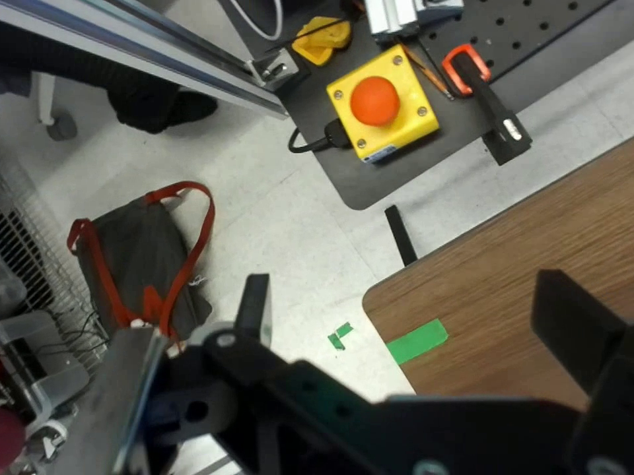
How far does the camera sit from the spot at pixel (139, 212)?
=> 1.3 metres
Compute the depth of the spot at pixel (170, 245) in camera coordinates.
=> 1.3 metres
between the spot at pixel (435, 106) and the spot at pixel (10, 320) which is further from camera
=> The spot at pixel (10, 320)
